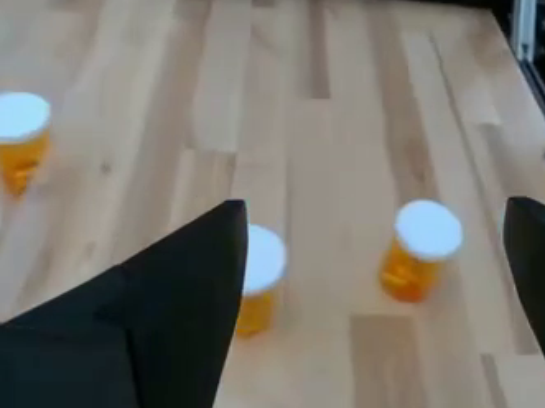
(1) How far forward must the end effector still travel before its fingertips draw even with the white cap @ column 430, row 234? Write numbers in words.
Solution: Eight inches
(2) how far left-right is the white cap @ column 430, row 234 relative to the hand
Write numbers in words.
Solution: Two inches to the right
